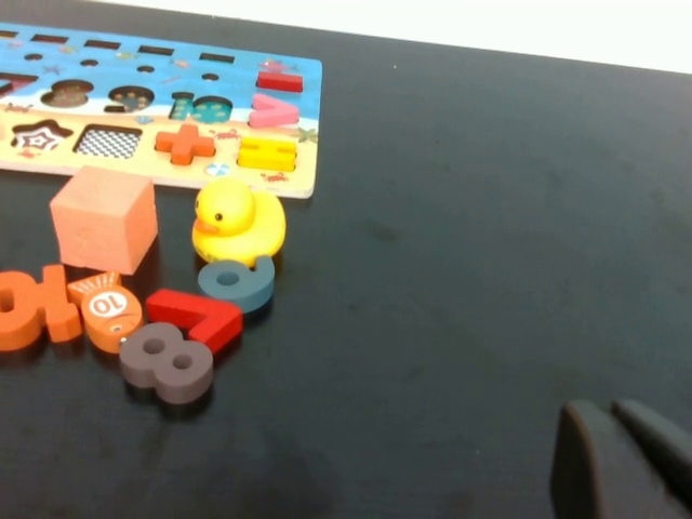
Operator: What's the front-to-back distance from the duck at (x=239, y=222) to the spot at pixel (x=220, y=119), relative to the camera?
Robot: Looks like 10.0 cm.
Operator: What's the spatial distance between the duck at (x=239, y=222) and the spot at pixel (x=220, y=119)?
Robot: About 12.2 cm, straight-line.
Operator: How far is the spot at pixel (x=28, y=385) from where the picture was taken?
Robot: About 23.1 cm from the camera.
